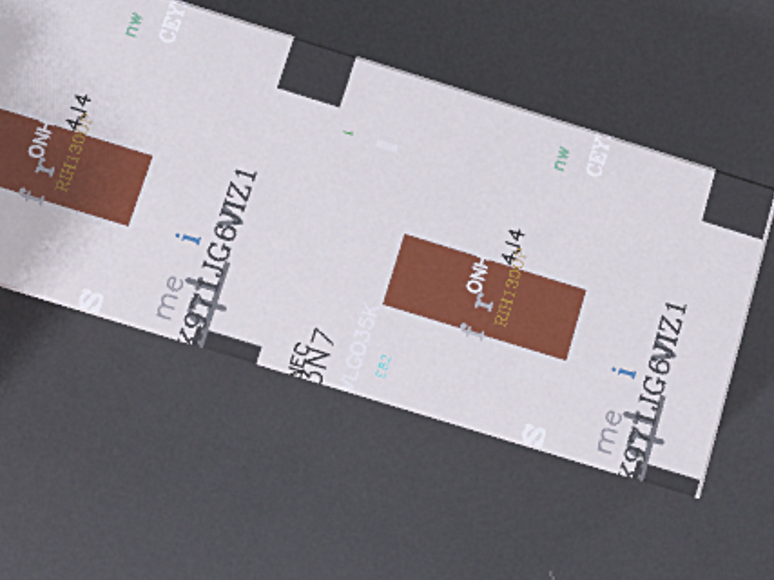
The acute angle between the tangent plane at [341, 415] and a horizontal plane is 0°.
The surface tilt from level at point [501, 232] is 0°.
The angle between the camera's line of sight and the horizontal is 86°.
